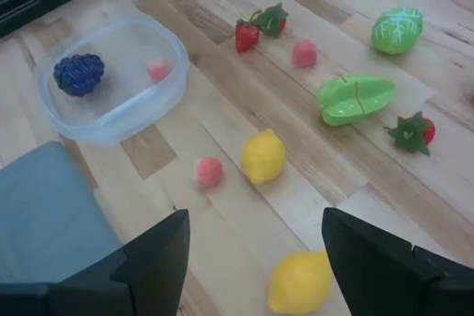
<question>Which way, left or right, should the yellow lemon located at [262, 151] be dragged across the image to reach the green pod located at [353, 96]?</question>
<answer>right</answer>
<question>Moving the gripper 0.38 meters ahead, are its fingertips carried past the yellow lemon located at [262, 151]? Answer yes or no.</question>
<answer>yes</answer>
<question>Tell me if the fingertips are on the left or right side of the strawberry located at [413, 134] as seen in the image.</question>
<answer>left</answer>
